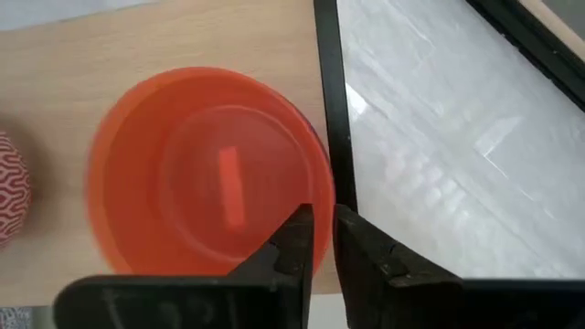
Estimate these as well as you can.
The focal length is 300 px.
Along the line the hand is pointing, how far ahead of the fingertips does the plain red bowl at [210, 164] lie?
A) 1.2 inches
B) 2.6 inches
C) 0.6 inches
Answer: B
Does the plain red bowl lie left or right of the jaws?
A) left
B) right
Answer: A
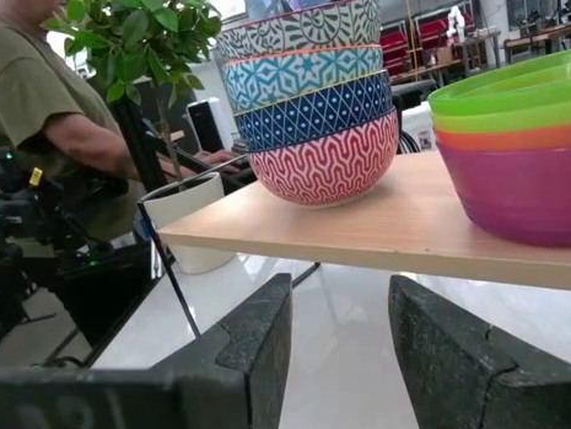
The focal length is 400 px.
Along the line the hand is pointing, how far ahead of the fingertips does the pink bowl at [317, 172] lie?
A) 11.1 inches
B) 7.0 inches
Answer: B
